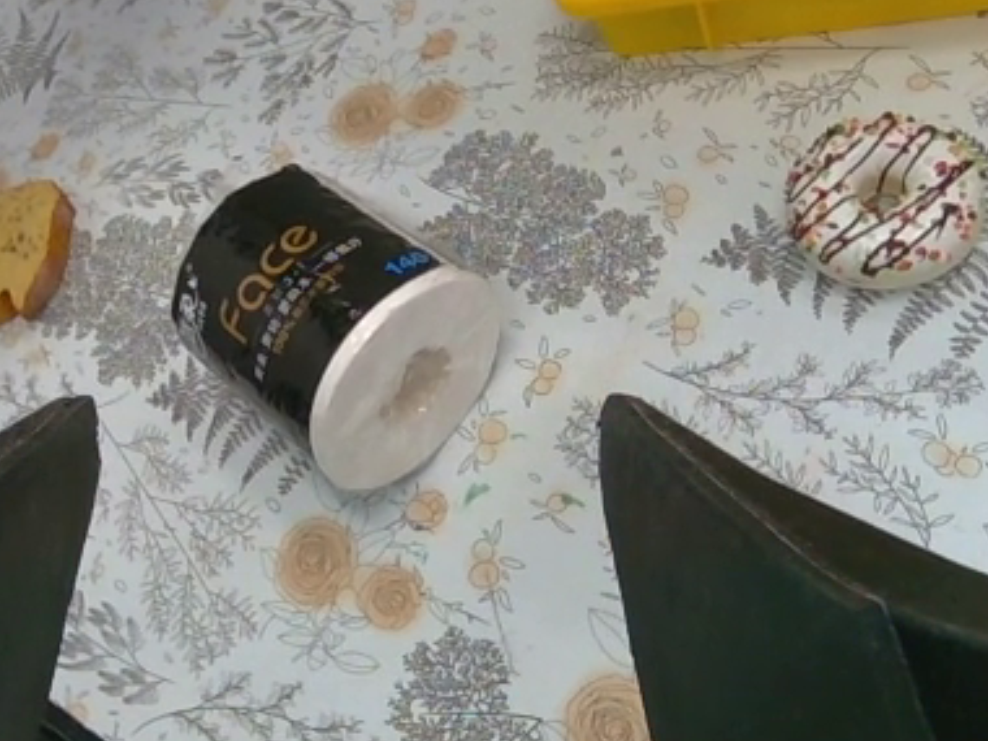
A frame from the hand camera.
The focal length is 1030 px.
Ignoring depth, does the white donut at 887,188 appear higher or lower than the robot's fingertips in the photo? In the photo, the white donut at 887,188 appears higher than the robot's fingertips.
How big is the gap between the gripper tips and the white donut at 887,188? That's about 0.313 m.
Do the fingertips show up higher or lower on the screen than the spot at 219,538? In the frame, the fingertips appear higher than the spot at 219,538.
